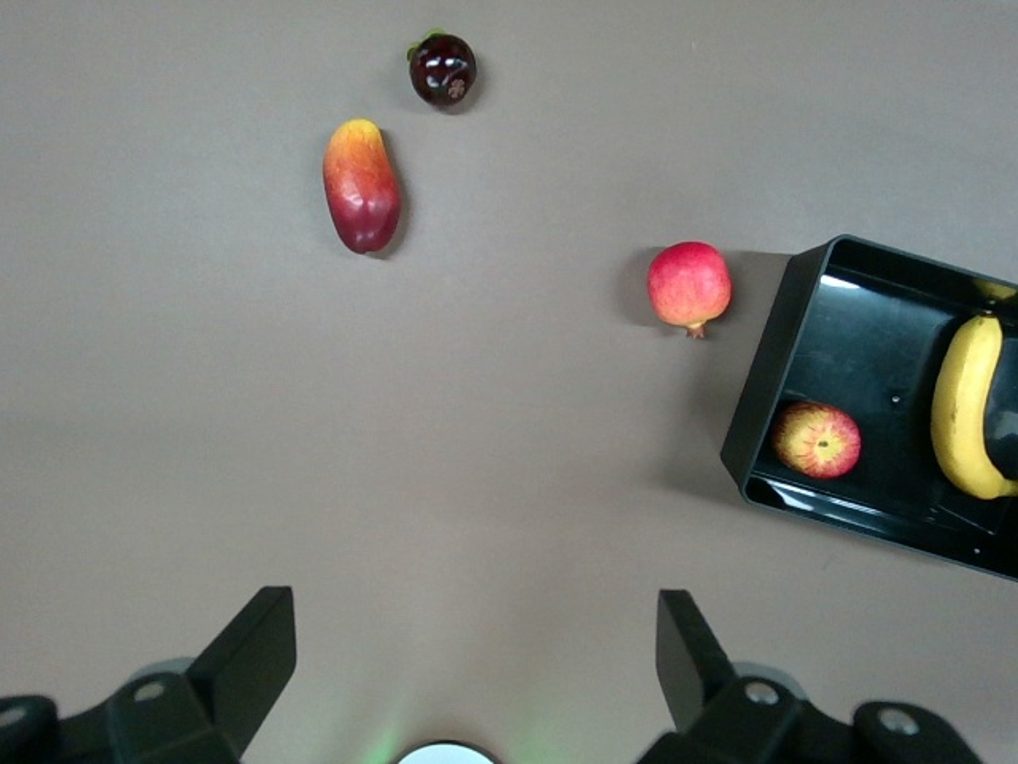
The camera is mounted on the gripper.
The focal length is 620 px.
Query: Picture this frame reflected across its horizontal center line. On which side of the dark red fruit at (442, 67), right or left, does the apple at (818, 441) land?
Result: right
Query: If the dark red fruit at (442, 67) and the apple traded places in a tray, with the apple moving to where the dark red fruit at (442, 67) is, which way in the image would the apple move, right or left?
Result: left
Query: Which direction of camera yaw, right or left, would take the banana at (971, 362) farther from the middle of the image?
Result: left
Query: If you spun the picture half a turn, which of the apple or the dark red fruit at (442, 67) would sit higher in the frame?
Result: the apple
